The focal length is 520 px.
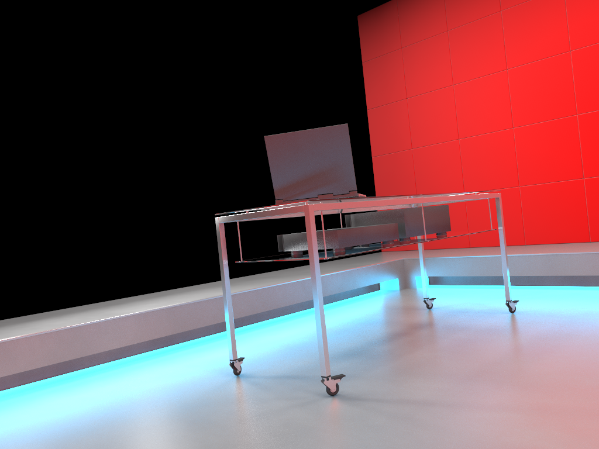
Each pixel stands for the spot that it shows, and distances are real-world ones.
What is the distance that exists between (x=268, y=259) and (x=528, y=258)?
2.25m

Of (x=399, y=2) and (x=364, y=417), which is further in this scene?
(x=399, y=2)

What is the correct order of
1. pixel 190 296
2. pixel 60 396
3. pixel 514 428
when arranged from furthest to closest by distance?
pixel 190 296 → pixel 60 396 → pixel 514 428

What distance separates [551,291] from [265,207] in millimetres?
2411

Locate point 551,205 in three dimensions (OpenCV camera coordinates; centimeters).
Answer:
(205, -15, 422)

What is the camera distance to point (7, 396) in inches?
88.4

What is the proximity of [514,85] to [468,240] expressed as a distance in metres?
1.40

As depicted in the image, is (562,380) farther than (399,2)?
No

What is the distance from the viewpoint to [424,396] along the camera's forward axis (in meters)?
1.72

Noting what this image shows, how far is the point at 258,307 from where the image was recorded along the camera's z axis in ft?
10.4

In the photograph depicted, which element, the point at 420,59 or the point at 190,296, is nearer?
the point at 190,296

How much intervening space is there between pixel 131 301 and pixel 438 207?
6.26 feet

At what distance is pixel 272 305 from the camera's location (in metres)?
3.27

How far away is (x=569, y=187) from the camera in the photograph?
412 centimetres

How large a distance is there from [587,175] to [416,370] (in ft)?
9.33

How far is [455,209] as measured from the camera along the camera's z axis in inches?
190

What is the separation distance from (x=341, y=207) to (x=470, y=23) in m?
3.46

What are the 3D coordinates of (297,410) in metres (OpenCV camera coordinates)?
(-0.01, 0.61, 1.70)

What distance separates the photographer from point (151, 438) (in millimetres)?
1594

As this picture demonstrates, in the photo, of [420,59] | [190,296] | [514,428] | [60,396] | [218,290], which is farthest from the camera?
[420,59]

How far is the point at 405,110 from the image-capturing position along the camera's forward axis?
16.8 feet

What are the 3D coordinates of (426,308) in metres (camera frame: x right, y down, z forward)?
(0.81, 0.54, 3.31)

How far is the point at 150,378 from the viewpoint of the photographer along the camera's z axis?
2293 millimetres
